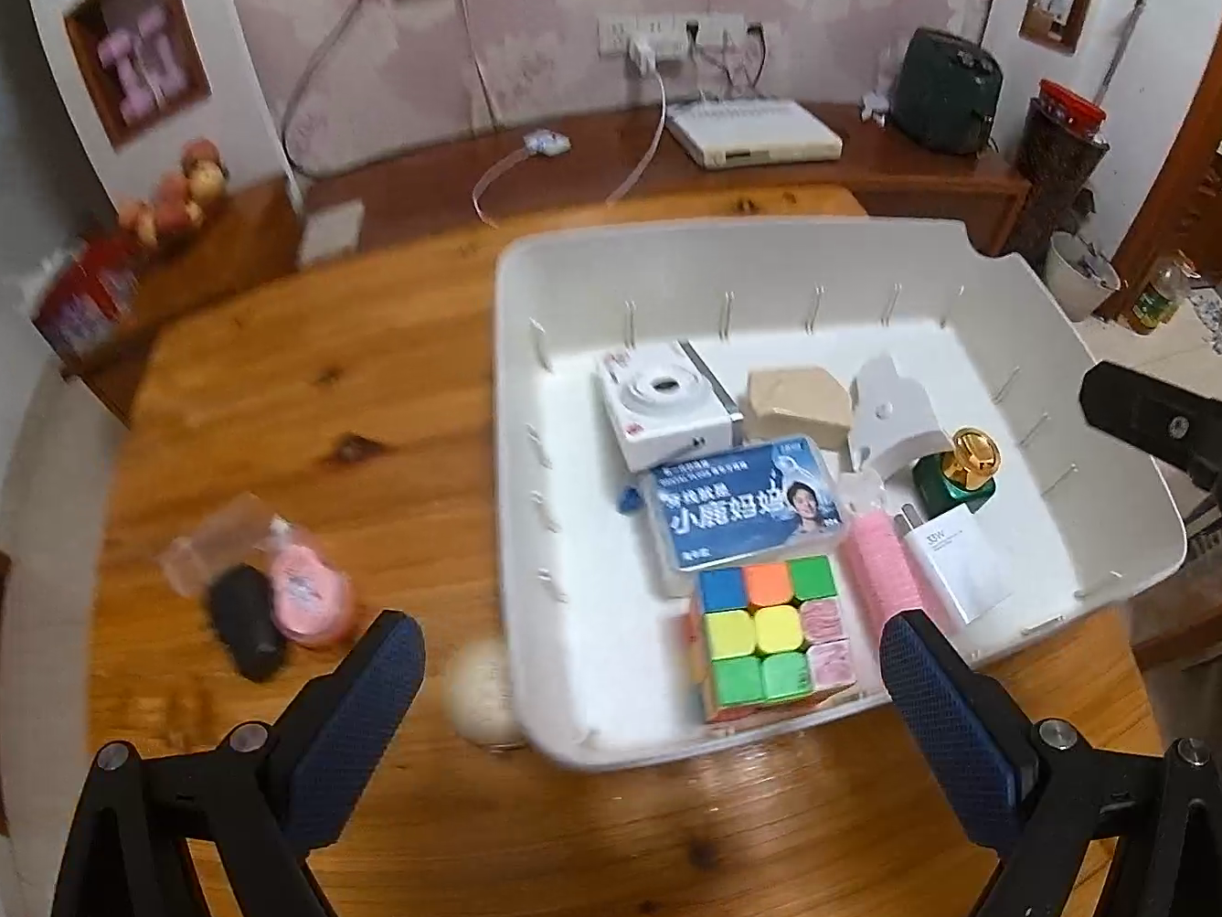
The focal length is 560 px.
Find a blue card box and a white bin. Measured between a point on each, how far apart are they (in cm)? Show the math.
Blue card box: at (741, 507), depth: about 24.7 cm
White bin: at (553, 357), depth: about 32.9 cm
Offset across the image: about 12.8 cm
Depth offset = 32.9 - 24.7 = 8.2 cm
Distance = sqrt(offset across the image^2 + depth offset^2) = sqrt(12.8^2 + 8.2^2) = 15.2 cm
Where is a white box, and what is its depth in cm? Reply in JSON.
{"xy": [751, 133], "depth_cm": 98.2}
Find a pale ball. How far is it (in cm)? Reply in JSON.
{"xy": [482, 690], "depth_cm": 21.9}
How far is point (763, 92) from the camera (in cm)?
115.7
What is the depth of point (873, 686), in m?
0.234
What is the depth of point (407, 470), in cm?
29.6
